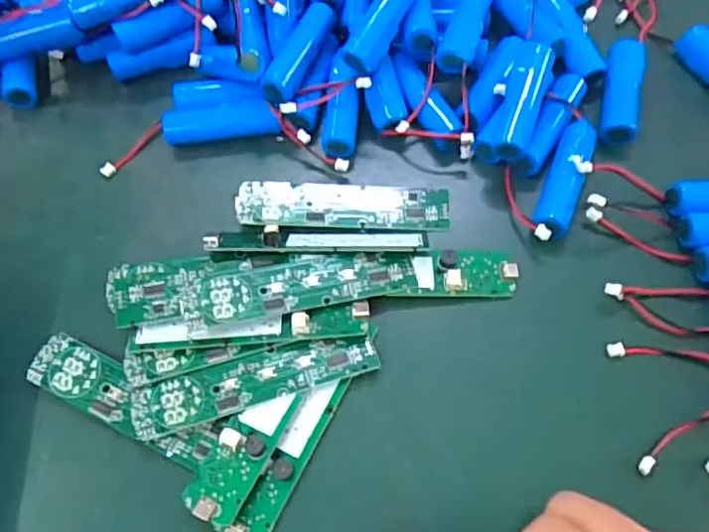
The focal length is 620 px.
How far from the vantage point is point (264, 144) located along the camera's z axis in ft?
1.192

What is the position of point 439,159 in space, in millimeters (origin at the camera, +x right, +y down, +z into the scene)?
(50, -63, 363)

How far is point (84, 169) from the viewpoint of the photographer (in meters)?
0.358

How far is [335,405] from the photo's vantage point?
11.47 inches

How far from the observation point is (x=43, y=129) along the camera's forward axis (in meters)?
0.372

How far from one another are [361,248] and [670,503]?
183 millimetres

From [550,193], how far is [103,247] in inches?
9.50

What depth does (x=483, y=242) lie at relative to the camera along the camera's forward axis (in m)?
0.330

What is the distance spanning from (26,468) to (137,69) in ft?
0.768

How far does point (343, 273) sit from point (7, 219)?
194 mm

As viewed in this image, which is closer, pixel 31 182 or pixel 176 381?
pixel 176 381

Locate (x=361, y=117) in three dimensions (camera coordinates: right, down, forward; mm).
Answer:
(4, -87, 363)

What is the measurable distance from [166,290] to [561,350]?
0.197m

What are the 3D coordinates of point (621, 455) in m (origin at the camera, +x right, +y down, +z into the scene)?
(0.120, 0.085, 0.279)

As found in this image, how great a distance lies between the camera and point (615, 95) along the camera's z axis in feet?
1.165

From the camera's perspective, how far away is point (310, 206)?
337 millimetres

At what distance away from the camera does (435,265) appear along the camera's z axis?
0.318 m

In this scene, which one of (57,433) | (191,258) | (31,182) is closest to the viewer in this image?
(57,433)

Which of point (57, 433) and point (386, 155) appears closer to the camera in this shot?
point (57, 433)

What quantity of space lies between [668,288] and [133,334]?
270 millimetres

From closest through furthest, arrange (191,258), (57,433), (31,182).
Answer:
1. (57,433)
2. (191,258)
3. (31,182)

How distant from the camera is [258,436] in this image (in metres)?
0.280

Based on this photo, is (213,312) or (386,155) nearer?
(213,312)
